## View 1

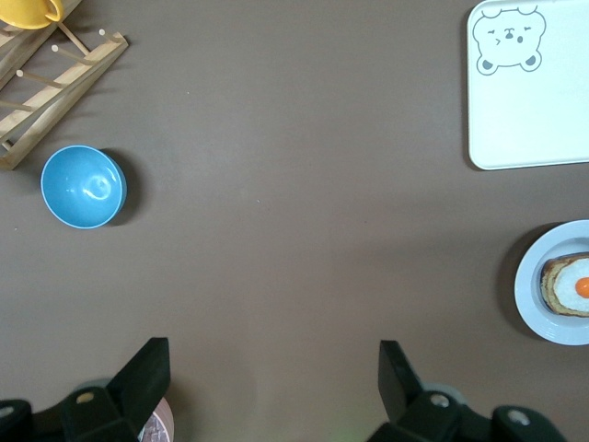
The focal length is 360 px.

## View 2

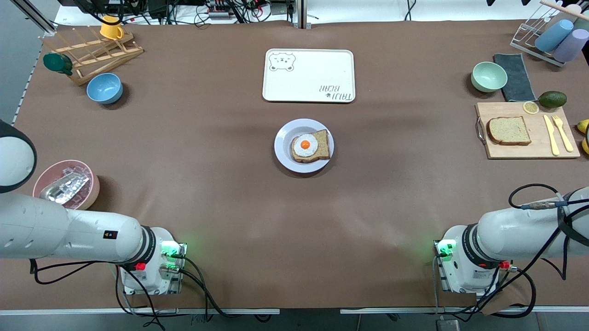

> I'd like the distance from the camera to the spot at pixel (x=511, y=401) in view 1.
It's 67 centimeters away.
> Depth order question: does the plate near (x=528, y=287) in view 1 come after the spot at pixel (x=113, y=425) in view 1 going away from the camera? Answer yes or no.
Yes.
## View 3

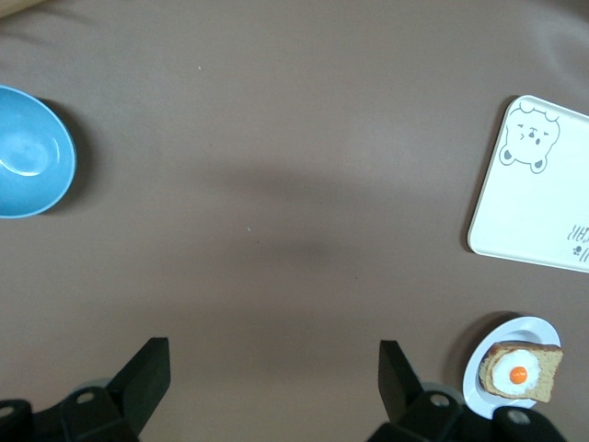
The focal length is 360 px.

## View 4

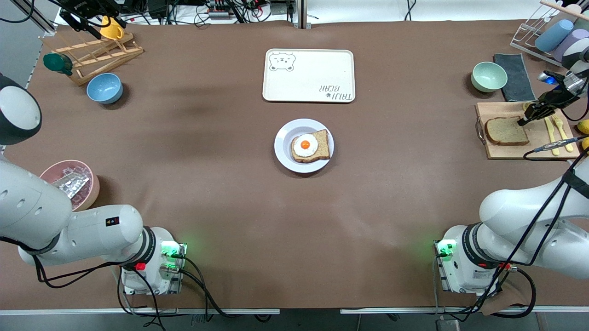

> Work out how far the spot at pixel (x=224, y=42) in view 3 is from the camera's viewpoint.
About 44 centimeters from the camera.
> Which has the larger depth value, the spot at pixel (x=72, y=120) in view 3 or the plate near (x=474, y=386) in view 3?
Probably the plate near (x=474, y=386) in view 3.
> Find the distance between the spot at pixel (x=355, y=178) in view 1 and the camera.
That's 61 centimeters.
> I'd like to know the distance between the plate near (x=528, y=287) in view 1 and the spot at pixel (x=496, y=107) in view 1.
Best guess: 31 centimeters.
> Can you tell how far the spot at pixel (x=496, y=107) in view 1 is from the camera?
About 59 centimeters.
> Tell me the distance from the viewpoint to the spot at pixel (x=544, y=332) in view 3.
The spot at pixel (x=544, y=332) in view 3 sits about 66 centimeters away.
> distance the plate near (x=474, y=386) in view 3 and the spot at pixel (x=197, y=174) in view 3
roughly 61 centimeters
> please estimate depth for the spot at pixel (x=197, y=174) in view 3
That's 47 centimeters.
